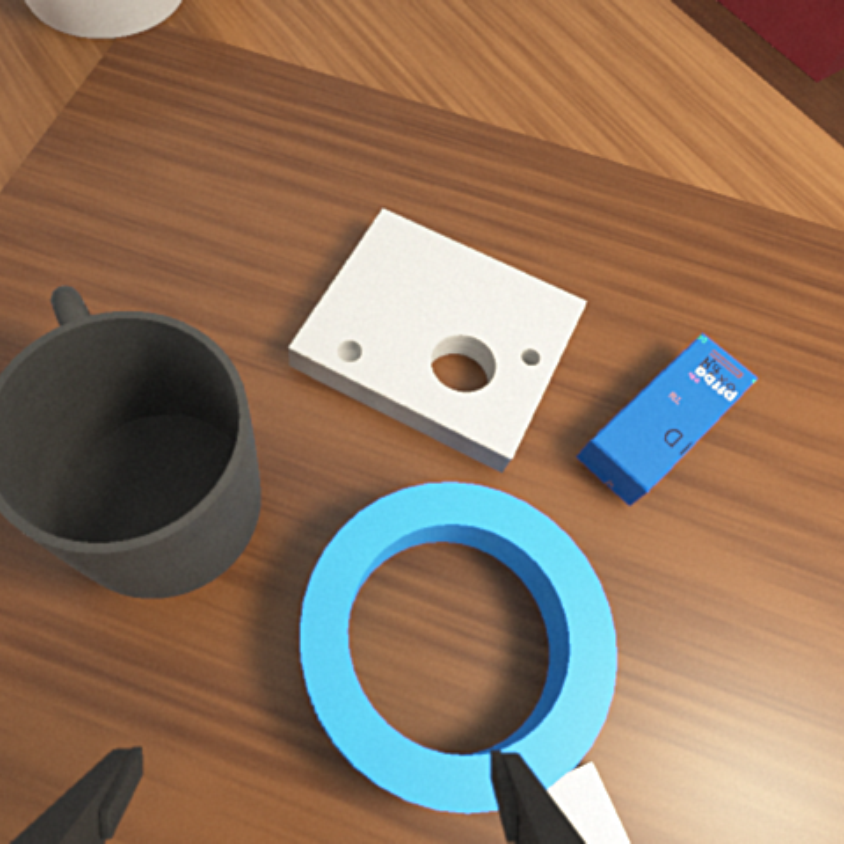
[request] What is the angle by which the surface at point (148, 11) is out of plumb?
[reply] 14 degrees.
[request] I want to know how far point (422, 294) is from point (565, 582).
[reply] 0.133 m.
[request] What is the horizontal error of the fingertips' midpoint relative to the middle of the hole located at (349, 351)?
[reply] 0.152 m.
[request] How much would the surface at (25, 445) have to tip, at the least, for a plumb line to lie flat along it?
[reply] 1 degree.
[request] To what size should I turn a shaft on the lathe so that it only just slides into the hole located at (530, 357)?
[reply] 0.009 m.
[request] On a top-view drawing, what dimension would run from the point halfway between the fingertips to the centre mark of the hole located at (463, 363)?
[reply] 0.158 m.
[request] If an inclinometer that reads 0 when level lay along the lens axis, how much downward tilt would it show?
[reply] 64 degrees.
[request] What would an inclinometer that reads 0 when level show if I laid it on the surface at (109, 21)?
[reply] 76 degrees.
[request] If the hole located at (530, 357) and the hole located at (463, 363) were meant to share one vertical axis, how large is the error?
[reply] 0.029 m.
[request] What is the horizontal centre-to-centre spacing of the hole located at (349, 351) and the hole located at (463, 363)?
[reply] 0.047 m.
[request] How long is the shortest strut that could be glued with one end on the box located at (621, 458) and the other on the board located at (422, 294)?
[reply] 0.024 m.
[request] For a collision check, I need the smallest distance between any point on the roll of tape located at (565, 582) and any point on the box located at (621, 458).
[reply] 0.039 m.
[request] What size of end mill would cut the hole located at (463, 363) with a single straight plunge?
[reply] 0.028 m.
